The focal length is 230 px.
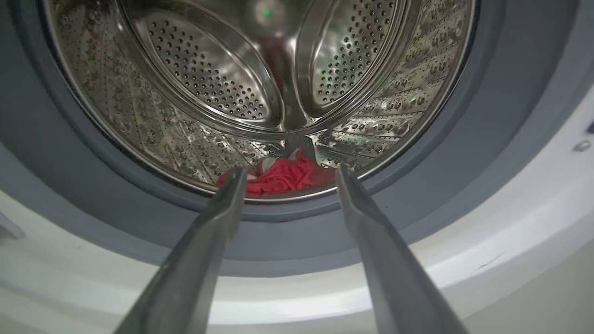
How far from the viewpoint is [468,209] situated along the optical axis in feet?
0.558

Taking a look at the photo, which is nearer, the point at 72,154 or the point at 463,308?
the point at 72,154

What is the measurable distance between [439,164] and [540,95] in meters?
0.090

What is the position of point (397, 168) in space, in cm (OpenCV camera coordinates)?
(10.6, 0.7, 23.6)

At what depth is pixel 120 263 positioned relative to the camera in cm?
21.0

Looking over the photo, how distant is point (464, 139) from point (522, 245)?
0.113 m

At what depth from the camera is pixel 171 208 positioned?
0.213 m

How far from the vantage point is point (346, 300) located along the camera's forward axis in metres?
0.266

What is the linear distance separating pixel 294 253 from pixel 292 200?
0.069 meters

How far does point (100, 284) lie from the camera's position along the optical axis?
0.696 feet

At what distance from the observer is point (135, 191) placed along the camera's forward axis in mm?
193

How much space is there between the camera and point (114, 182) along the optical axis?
0.178m

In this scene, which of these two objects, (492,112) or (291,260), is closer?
(492,112)

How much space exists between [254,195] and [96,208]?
15.7 cm

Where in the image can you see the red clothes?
(283, 176)

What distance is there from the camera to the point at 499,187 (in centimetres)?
15.5

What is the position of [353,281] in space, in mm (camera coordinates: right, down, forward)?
(64, 133, 250)
